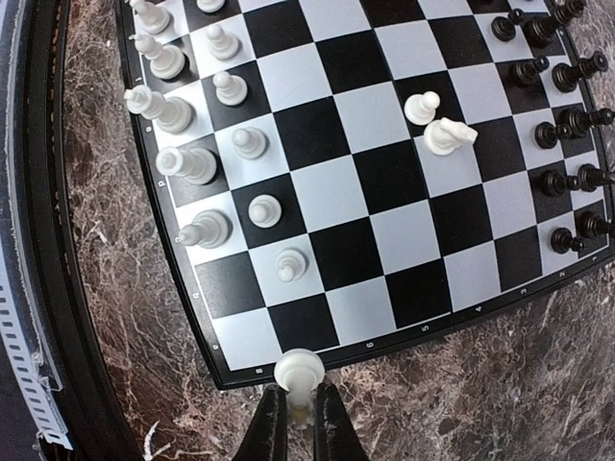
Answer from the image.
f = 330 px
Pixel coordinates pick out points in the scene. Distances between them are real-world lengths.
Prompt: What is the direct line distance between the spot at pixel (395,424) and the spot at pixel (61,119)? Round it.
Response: around 12 inches

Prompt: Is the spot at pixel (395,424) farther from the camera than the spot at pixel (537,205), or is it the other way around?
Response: the spot at pixel (395,424)

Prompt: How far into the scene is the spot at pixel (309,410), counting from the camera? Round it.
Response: around 4 inches

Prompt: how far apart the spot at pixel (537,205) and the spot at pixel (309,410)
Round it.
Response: around 6 inches

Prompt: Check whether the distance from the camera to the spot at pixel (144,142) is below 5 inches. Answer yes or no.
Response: no

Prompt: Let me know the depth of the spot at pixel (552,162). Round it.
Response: around 6 inches

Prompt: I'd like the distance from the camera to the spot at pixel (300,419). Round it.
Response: around 4 inches

